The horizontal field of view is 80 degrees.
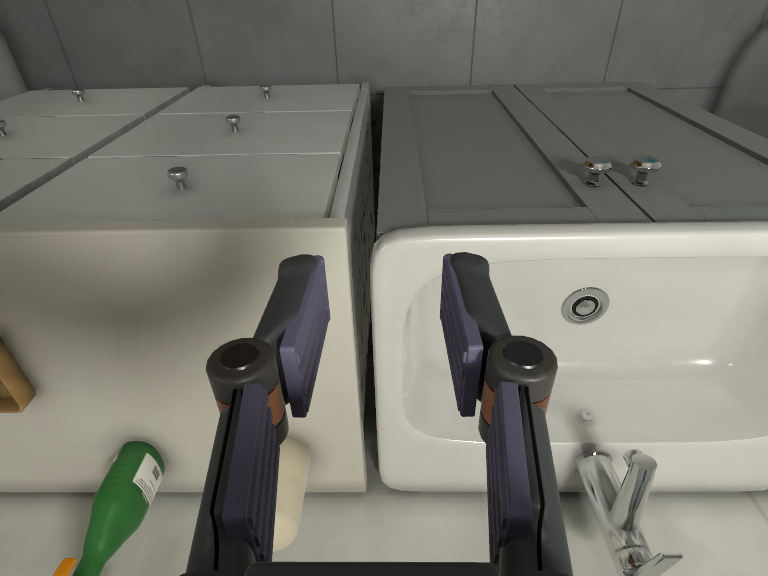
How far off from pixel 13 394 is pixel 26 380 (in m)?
0.022

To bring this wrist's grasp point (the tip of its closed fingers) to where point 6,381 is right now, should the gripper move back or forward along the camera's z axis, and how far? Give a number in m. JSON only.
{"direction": "forward", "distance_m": 0.391}

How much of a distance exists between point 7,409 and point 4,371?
0.065 m

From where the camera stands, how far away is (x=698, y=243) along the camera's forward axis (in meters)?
0.445

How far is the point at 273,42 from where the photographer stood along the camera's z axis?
3.604 feet

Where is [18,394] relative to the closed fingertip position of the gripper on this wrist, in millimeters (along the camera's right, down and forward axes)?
(-432, 118, 408)

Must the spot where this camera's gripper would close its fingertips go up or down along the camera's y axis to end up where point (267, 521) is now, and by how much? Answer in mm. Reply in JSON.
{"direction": "down", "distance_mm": 37}

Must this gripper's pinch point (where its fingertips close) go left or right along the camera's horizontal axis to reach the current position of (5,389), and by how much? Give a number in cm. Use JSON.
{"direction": "left", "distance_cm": 46.9}

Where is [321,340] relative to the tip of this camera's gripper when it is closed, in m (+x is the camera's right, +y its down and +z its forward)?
(-0.019, 0.008, 0.001)

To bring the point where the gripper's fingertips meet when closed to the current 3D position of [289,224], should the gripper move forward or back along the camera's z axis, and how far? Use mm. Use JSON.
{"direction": "forward", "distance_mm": 312}

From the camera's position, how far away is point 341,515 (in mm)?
670

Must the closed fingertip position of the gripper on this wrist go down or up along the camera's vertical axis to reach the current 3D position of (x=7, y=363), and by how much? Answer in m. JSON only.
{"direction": "down", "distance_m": 0.079}

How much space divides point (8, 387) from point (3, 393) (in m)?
0.061

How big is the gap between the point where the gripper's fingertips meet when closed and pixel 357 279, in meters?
0.572

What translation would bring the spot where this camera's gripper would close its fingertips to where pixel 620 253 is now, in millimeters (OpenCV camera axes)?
(233, -41, 317)

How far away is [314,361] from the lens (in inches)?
5.09

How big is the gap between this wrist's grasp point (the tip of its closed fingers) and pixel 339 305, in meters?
0.360

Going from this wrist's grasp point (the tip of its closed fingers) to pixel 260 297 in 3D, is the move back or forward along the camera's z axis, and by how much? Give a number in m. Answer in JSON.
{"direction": "forward", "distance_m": 0.352}

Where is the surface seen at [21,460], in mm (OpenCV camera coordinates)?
(-521, 248, 661)

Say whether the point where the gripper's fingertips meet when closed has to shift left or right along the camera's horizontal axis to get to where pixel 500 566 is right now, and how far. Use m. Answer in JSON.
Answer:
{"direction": "right", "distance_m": 0.019}
